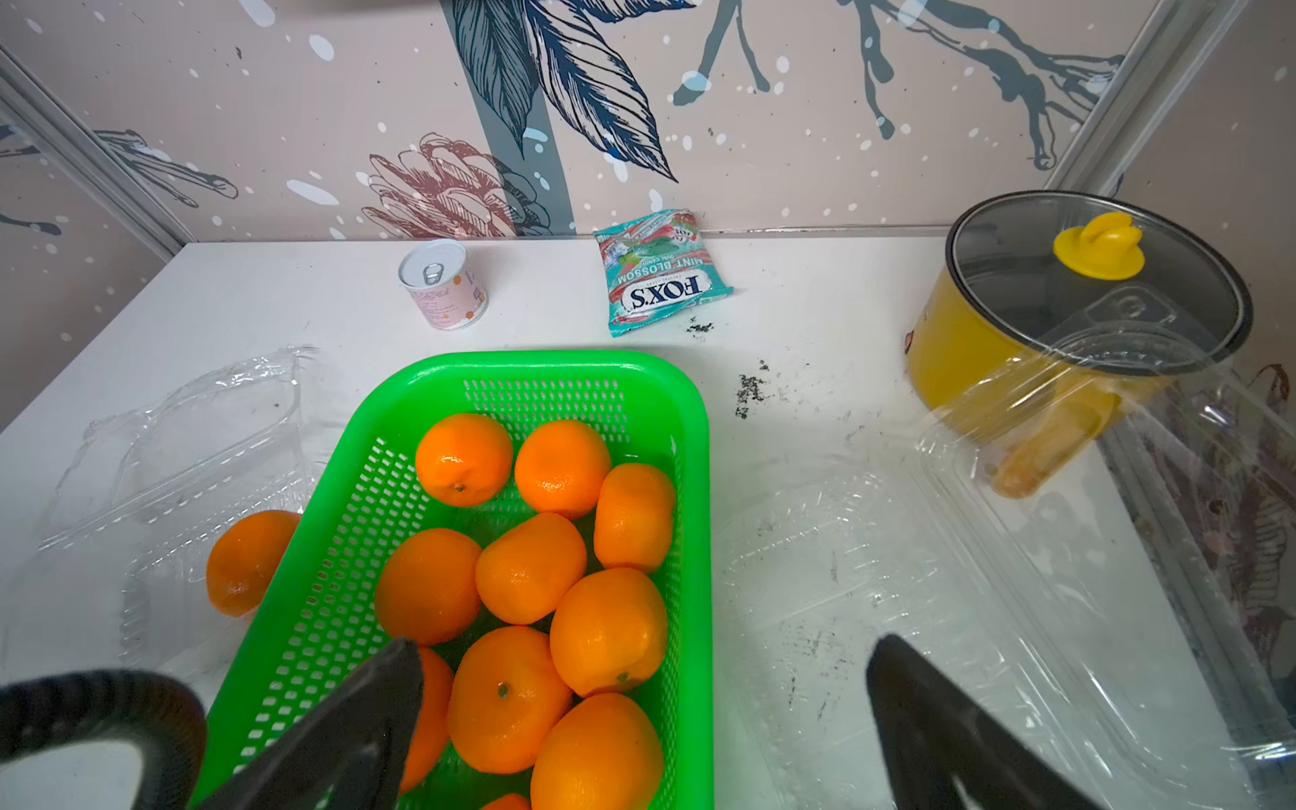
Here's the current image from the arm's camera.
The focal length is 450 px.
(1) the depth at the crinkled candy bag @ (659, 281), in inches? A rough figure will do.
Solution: 19 in.
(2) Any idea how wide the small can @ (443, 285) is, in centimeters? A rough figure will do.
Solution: Close to 7 cm.
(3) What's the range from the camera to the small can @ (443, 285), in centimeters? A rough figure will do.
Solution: 48 cm.
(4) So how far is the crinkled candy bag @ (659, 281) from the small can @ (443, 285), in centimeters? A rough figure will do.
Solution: Straight line: 23 cm.
